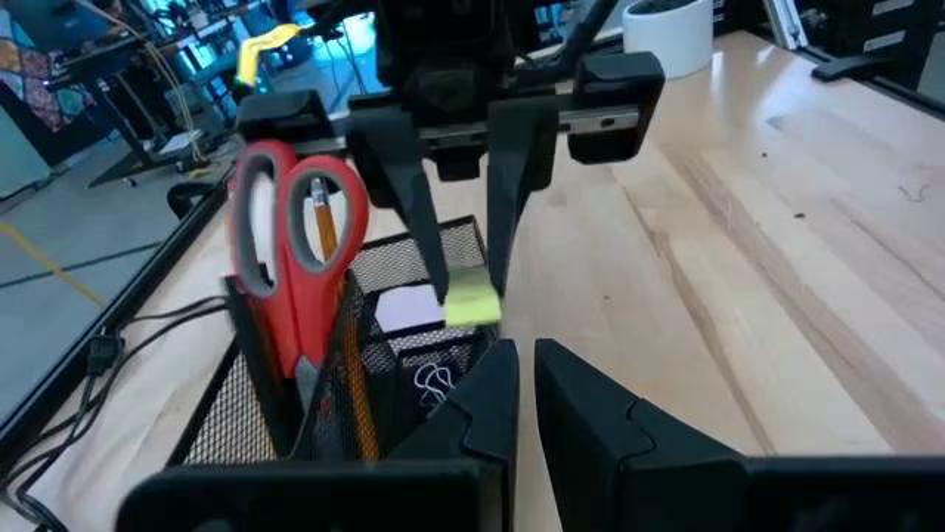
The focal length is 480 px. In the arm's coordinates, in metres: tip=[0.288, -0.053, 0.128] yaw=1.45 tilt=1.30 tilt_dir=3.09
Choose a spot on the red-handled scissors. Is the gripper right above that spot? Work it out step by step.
Red-handled scissors: at (296, 253)
Going straight down, the gripper lands: below the picture
Offset right in the picture: about -0.088 m
Offset up in the picture: about 0.083 m
Picture right, in the arm's axes = (cos(yaw), sin(yaw)) = (cos(1.45), sin(1.45)) = (0.121, 0.993)
Picture up, in the arm's axes = (-sin(yaw), cos(yaw)) = (-0.993, 0.121)
Move = offset right * picture right + offset up * picture up = -0.088 * (0.121, 0.993) + 0.083 * (-0.993, 0.121) = (-0.093, -0.077) m
New position = tip + move = (0.288, -0.053) + (-0.093, -0.077) = (0.195, -0.130) m
Distance to move = sqrt((-0.093)^2 + (-0.077)^2) = 0.121 m
Lined up (within 0.02 m)? 0.121 >= 0.02, so no
